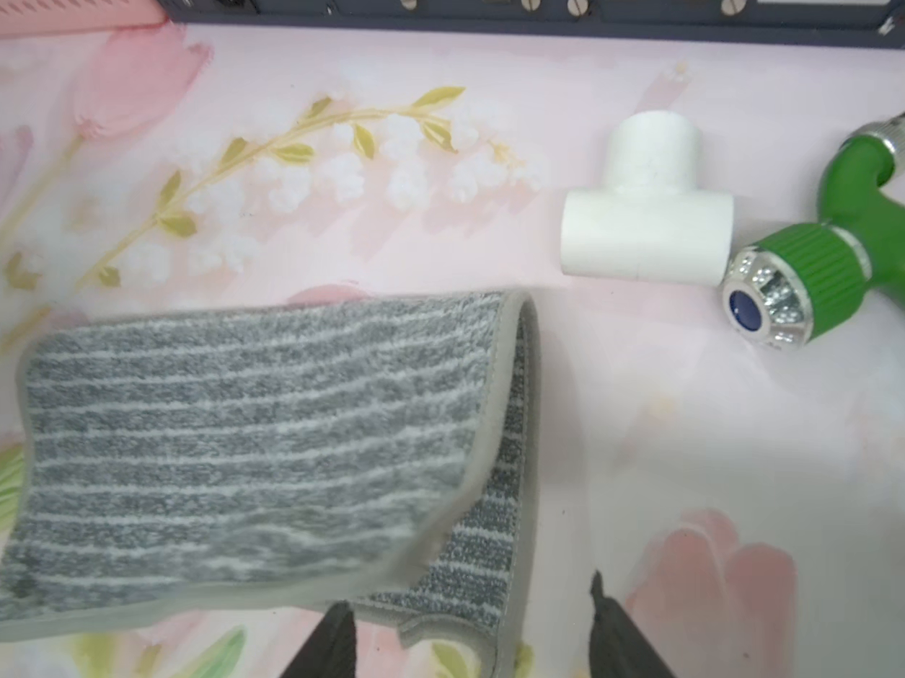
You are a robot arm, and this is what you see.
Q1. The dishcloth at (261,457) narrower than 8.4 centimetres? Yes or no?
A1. no

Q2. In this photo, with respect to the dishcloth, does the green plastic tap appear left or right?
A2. right

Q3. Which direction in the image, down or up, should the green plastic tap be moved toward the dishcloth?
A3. down

